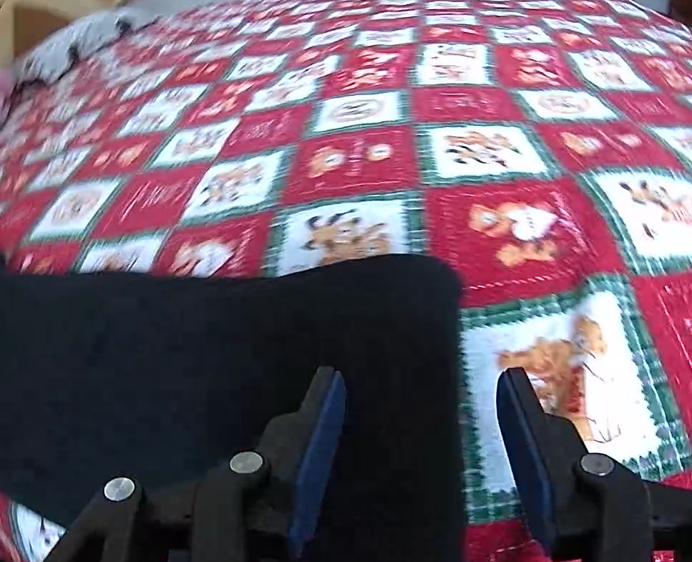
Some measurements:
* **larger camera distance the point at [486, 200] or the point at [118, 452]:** The point at [486, 200].
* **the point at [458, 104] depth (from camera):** 37 cm.
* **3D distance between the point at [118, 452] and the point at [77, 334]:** 8 cm.
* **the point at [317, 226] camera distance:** 27 cm.
